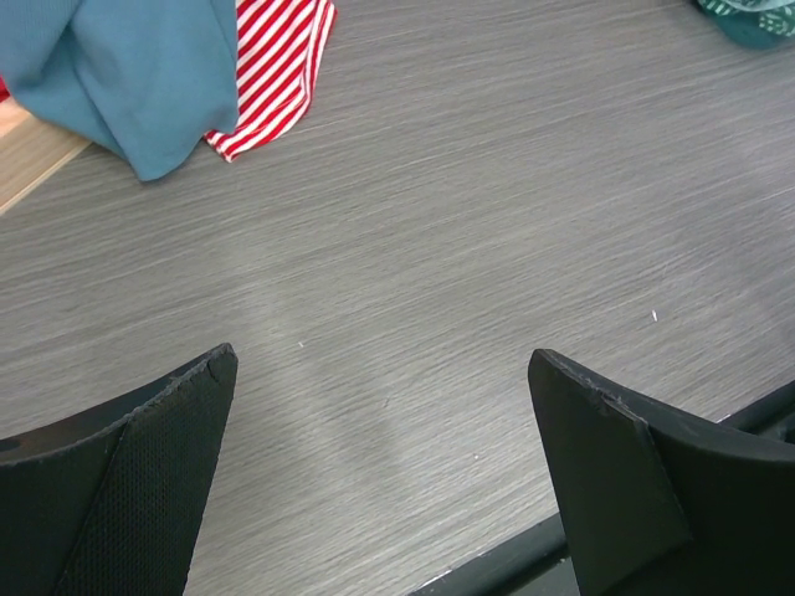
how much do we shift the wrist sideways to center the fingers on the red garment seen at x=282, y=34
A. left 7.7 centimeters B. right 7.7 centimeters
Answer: A
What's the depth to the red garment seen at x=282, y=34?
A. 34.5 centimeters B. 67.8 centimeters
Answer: A
